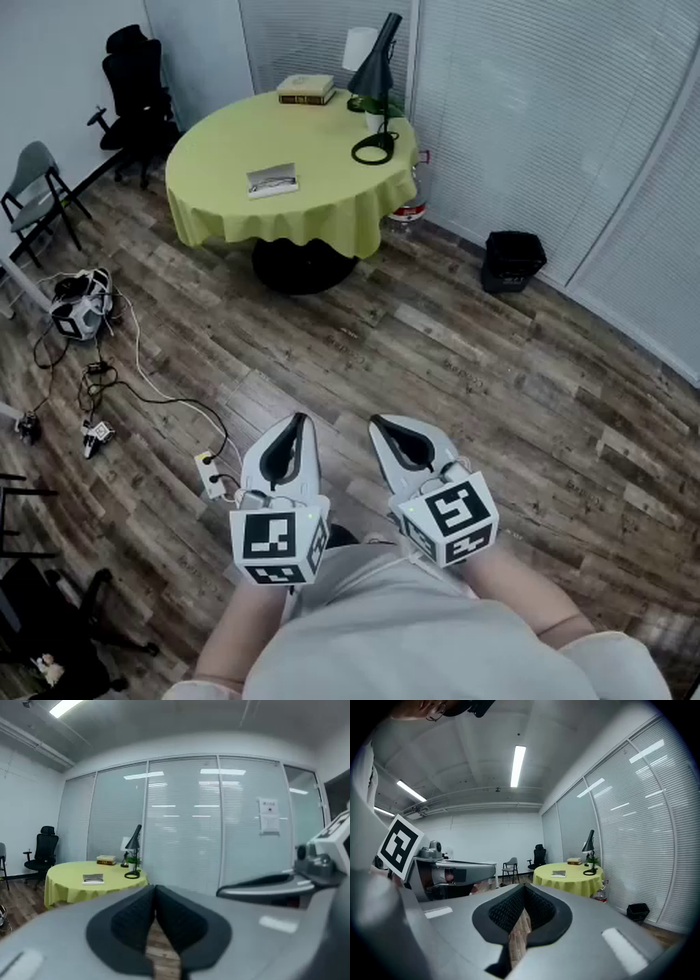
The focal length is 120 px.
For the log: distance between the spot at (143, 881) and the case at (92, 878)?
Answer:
1.4 ft
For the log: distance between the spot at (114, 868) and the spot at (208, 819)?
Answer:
4.3 ft
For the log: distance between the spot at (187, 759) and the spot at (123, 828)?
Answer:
4.8 ft
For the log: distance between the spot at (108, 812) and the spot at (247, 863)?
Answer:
7.2 ft
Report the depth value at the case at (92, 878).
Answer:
The camera is 2.5 ft from the case at (92, 878).
